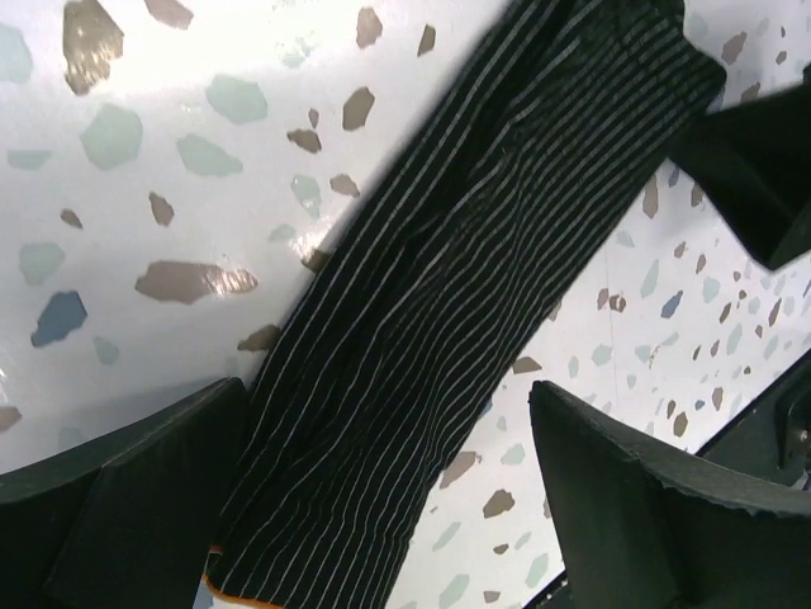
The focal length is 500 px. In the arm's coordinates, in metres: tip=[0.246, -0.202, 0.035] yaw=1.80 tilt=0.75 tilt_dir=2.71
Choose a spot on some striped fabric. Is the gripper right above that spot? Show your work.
Striped fabric: pixel (553, 127)
Going straight down, the gripper lands at: (357, 366)
Gap right in the image ≈ 0.081 m
Gap up in the image ≈ 0.080 m
Image right, in the arm's axes = (cos(yaw), sin(yaw)) = (cos(1.80), sin(1.80)) = (-0.227, 0.974)
Image up, in the arm's axes = (-sin(yaw), cos(yaw)) = (-0.974, -0.227)
Move = gap right × image right + gap up × image up = 0.081 × (-0.227, 0.974) + 0.080 × (-0.974, -0.227) = (-0.096, 0.061) m
New position = tip + move = (0.246, -0.202) + (-0.096, 0.061) = (0.150, -0.141) m
Distance to move = √((-0.096)² + 0.061²) = 0.114 m
Lined up (within 0.02 m)? 0.114 ≥ 0.02, so no
